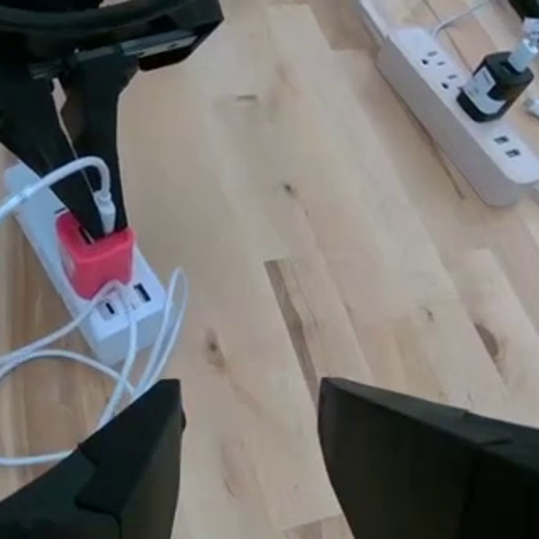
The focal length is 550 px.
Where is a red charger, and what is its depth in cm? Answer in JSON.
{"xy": [98, 260], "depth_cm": 27.8}
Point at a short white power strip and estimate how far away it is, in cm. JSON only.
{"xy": [490, 154], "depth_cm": 40.7}
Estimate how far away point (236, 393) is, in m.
0.33
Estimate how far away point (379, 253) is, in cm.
39.1
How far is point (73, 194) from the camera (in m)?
0.27
